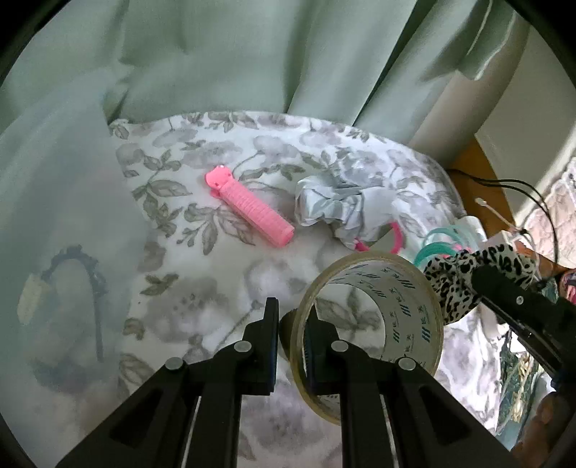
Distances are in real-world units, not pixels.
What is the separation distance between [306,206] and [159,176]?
182 millimetres

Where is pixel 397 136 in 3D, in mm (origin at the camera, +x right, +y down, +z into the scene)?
(199, -198, 325)

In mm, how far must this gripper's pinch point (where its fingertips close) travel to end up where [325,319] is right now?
64

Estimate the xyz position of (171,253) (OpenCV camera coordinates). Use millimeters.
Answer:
(-106, 6, 185)

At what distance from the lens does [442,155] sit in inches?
12.58

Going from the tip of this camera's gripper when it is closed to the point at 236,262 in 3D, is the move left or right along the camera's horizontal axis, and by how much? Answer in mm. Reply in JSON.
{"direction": "left", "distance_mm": 44}

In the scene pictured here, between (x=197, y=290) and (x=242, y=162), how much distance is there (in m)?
0.160

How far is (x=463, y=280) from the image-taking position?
113 mm

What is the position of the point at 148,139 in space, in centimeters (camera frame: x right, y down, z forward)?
(-20.6, -16.0, 25.3)

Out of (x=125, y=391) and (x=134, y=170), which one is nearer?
(x=125, y=391)

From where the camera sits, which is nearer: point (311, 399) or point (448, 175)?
point (311, 399)

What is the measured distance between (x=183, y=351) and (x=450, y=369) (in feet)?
0.876

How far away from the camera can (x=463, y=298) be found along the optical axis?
111mm

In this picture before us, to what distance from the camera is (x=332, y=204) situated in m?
0.174

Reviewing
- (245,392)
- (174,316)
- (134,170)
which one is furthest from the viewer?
(134,170)

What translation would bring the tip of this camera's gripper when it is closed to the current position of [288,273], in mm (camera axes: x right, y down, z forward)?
(2, -11, 63)

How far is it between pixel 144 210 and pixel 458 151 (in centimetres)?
50.2

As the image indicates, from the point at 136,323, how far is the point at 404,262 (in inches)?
8.07

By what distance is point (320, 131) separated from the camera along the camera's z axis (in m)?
0.301

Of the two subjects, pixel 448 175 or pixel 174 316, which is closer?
pixel 174 316

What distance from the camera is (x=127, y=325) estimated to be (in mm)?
147

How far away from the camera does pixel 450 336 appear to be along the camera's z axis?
7.18 inches

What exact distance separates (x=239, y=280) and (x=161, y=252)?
81 millimetres

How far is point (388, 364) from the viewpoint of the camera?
70 mm

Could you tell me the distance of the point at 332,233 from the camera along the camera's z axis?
21.9 cm

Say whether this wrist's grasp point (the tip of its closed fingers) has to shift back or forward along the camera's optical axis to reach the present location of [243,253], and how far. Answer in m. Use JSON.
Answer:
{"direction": "forward", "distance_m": 0.066}

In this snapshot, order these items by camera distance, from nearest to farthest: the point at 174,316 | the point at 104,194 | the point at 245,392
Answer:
the point at 245,392 → the point at 104,194 → the point at 174,316
